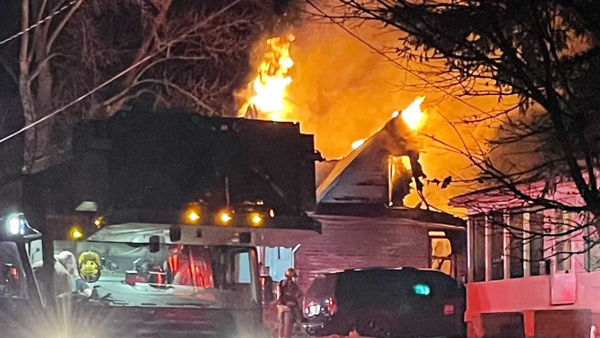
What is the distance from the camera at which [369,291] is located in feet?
104

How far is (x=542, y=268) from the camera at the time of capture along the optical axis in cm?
3139

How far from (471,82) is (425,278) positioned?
18.3 meters

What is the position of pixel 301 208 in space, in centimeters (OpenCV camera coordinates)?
(1, 41, 1509)

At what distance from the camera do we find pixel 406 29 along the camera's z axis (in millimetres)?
12732

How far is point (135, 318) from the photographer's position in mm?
14466

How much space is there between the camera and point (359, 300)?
31729mm

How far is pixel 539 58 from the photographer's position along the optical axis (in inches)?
532

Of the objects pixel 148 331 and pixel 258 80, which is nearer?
pixel 148 331

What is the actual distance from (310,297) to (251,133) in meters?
18.5

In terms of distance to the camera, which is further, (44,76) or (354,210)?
(354,210)

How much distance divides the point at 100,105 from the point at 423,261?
468 inches

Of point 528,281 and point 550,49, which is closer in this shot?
point 550,49

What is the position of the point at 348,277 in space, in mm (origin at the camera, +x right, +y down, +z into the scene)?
(1073, 2387, 31910)

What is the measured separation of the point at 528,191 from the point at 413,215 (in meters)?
17.3

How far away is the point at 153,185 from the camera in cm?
1453

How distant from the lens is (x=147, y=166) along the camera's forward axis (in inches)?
572

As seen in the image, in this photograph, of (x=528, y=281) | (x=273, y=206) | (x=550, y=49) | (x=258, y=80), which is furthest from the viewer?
(x=258, y=80)

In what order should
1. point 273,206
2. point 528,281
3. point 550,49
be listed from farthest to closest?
point 528,281 → point 273,206 → point 550,49

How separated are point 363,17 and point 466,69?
3.48 feet

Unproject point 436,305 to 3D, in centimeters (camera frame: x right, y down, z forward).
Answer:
(300, 300, 3185)

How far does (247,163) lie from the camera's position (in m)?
14.9

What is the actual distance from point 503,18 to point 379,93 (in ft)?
96.7
